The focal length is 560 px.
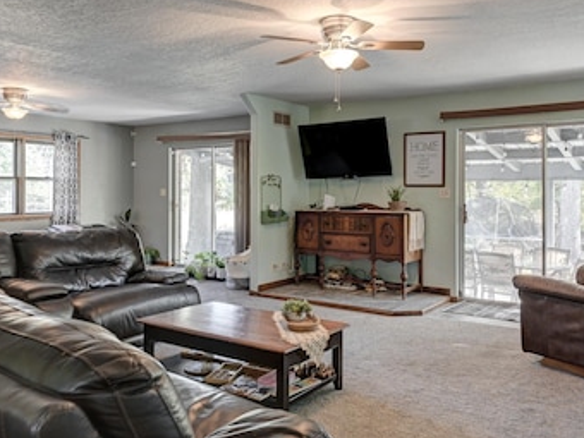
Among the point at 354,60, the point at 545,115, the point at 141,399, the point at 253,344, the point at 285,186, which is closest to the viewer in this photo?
the point at 141,399

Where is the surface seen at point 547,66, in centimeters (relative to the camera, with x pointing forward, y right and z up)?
(490, 227, 137)

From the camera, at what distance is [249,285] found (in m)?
6.84

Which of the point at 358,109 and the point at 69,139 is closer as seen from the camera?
the point at 358,109

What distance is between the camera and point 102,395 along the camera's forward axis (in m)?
1.16

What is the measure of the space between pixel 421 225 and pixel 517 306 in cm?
136

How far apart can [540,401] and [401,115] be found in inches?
160

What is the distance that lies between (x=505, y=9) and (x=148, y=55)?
2.77 m

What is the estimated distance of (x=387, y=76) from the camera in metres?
5.36

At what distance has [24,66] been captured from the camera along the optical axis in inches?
194

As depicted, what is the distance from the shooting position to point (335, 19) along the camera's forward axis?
3.38 m

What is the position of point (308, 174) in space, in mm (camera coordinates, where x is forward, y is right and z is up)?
(7150, 211, 581)

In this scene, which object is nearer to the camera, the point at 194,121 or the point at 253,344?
the point at 253,344

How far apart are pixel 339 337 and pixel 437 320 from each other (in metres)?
2.23

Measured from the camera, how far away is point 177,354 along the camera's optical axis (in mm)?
3943

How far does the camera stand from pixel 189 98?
667 cm

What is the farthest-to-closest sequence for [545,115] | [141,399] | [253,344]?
1. [545,115]
2. [253,344]
3. [141,399]

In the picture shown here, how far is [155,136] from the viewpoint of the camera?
9130 millimetres

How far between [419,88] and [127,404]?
543 cm

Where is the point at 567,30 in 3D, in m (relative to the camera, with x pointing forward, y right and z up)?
(3.81, 1.92, 1.32)

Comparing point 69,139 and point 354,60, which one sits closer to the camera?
point 354,60

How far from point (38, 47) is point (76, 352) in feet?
12.4

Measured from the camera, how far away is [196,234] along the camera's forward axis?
28.9ft
